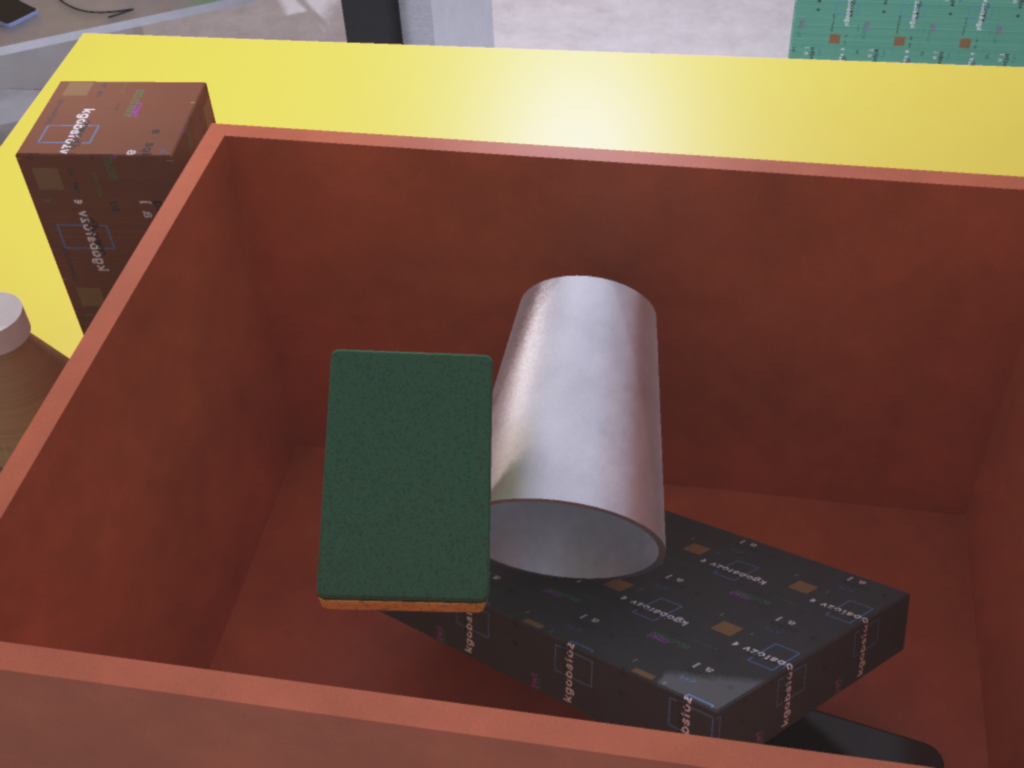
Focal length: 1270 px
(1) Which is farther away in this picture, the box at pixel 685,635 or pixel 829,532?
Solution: pixel 829,532
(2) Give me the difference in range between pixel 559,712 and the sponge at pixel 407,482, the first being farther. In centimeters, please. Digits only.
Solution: 14.8
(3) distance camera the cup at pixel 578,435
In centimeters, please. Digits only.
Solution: 50.4
